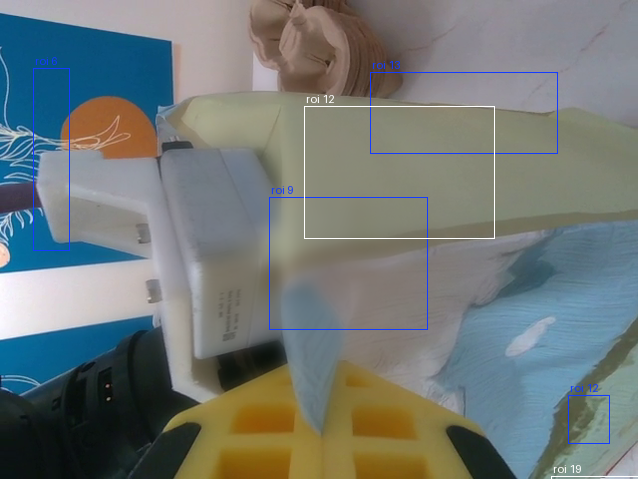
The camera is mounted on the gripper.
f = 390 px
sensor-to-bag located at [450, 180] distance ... 105 mm
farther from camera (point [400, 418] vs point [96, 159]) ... point [96, 159]
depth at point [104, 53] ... 669 mm
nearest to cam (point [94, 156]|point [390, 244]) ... point [390, 244]
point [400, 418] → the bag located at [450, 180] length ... 63 mm
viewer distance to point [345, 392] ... 74 mm
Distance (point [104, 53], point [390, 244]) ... 772 mm
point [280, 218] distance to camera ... 85 mm
